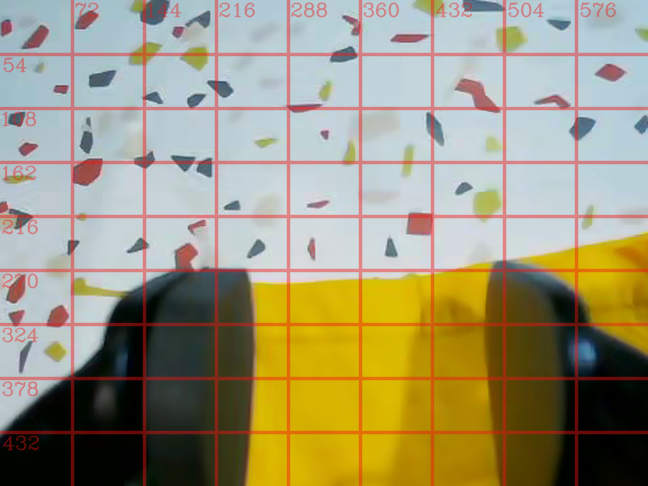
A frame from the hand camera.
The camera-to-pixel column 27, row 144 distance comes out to 320 millimeters.
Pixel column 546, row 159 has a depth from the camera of 271 millimeters.
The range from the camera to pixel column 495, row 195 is 269 millimeters.
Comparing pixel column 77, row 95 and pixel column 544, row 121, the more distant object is pixel column 77, row 95.
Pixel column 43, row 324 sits 280 millimeters from the camera.
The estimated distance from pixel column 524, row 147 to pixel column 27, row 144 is 204 millimeters.
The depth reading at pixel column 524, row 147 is 275 millimeters.
